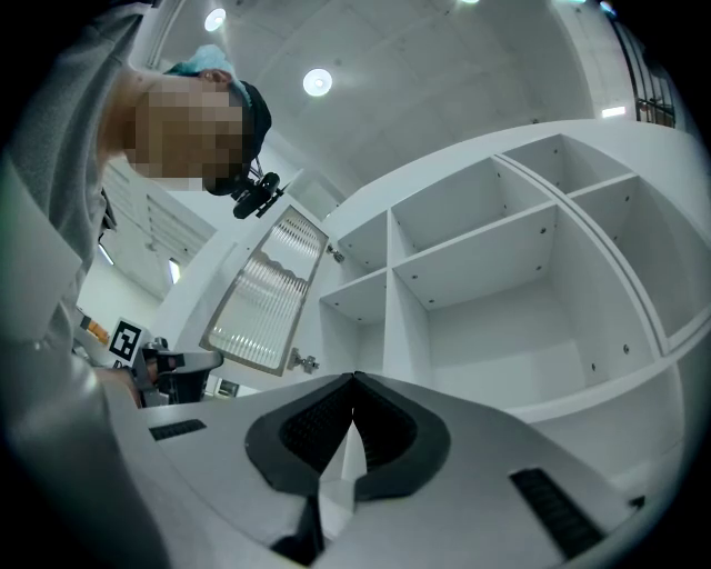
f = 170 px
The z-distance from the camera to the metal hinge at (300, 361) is 43.2 cm.
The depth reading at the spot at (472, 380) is 33.8 cm.
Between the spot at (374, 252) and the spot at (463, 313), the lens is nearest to the spot at (463, 313).
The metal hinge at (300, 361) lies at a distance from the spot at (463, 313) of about 49.1 cm.
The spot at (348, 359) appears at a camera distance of 57.2 cm.
